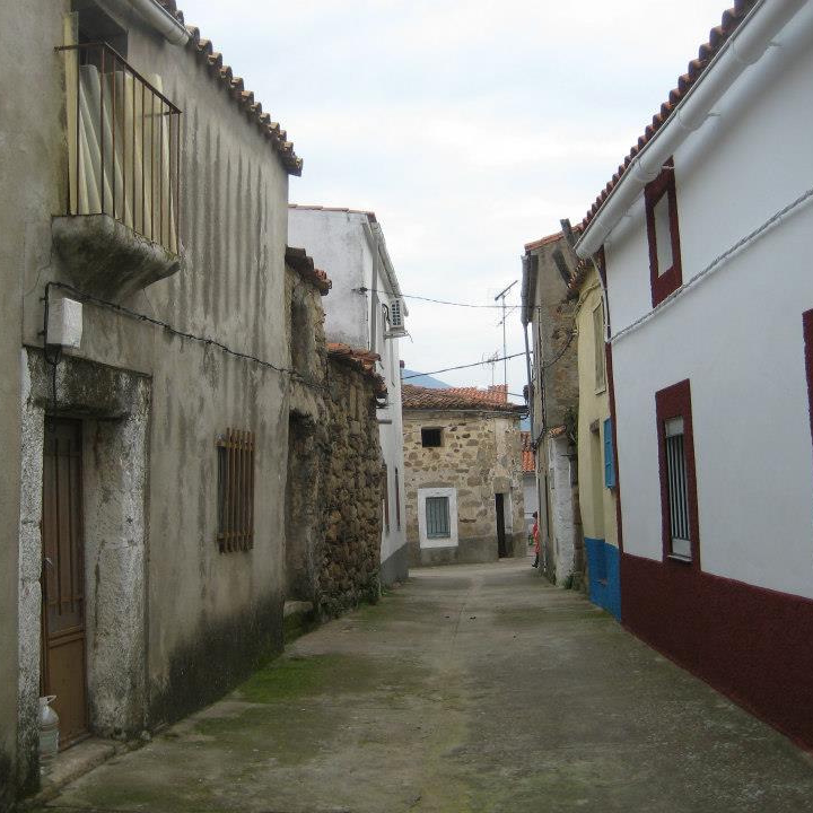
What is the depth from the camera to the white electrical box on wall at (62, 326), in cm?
544.9
